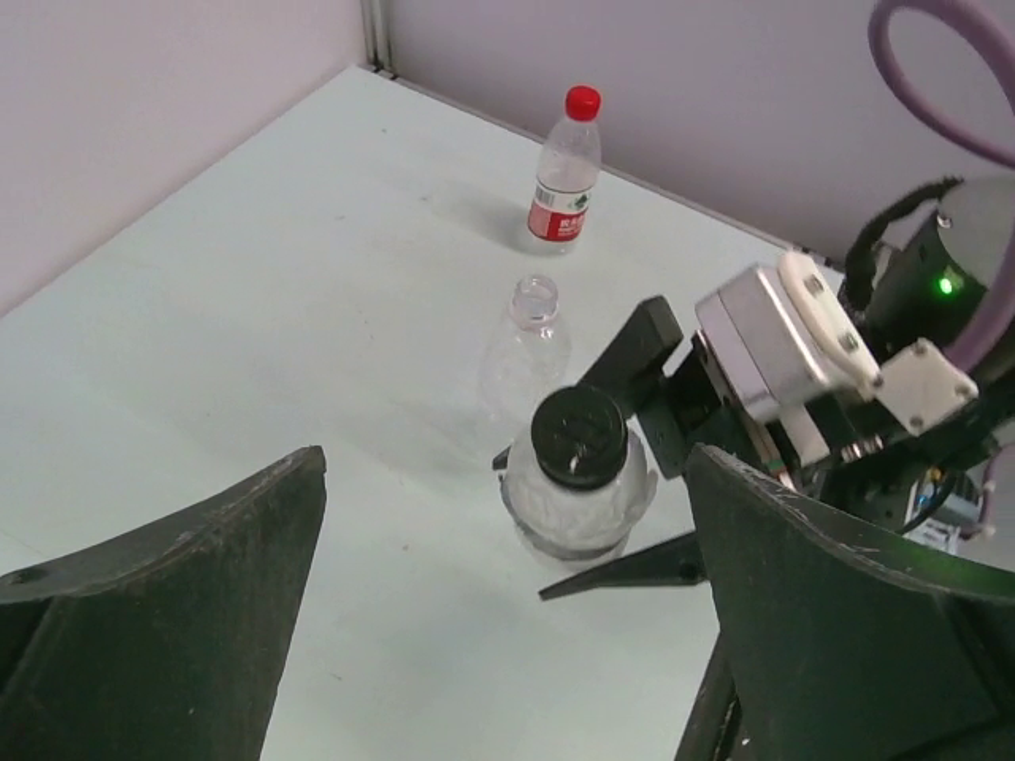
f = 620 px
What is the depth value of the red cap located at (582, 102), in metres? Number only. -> 0.561
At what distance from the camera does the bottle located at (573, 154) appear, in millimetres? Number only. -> 595
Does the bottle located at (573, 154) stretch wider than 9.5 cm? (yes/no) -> no
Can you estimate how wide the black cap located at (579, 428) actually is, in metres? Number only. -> 0.029
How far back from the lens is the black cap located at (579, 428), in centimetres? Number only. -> 19.4
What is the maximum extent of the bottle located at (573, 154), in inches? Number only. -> 7.0
